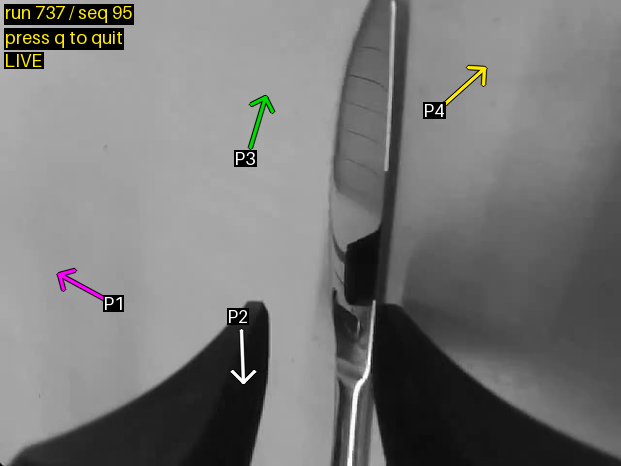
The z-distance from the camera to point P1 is 23cm.
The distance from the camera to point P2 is 9cm.
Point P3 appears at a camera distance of 13cm.
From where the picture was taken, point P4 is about 10cm away.
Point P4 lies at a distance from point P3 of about 6cm.
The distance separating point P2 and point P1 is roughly 18cm.
